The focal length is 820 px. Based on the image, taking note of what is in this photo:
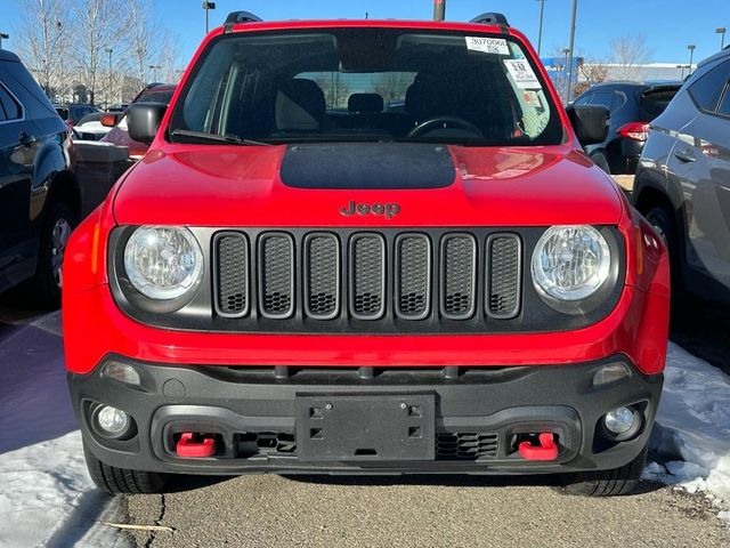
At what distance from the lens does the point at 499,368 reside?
2.57 meters

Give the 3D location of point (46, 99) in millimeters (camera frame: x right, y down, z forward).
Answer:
(-2435, -1329, 6297)

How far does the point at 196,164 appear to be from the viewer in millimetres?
3090

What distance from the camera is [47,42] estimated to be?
34.4 meters

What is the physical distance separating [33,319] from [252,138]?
2887 millimetres

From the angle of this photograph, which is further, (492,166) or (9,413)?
(9,413)

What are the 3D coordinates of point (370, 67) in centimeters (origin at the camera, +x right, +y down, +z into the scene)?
(3, -100, 402)

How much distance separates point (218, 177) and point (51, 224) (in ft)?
11.2

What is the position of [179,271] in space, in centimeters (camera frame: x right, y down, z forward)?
(-59, -1, 261)

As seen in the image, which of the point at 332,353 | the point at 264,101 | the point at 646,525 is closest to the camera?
the point at 332,353

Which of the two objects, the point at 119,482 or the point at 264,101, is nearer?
the point at 119,482

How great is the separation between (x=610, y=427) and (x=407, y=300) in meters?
0.78

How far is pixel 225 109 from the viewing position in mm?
3895

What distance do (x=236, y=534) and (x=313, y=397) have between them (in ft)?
2.60

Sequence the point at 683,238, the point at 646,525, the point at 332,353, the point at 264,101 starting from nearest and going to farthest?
the point at 332,353
the point at 646,525
the point at 264,101
the point at 683,238

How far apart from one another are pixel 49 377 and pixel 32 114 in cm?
230

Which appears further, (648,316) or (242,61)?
(242,61)

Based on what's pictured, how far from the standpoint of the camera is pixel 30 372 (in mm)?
4508

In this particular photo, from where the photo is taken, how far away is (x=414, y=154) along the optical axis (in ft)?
10.3

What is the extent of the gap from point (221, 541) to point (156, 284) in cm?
97

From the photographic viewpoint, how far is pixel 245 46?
13.4ft

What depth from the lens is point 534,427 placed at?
2.55m

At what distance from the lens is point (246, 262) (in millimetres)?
2570
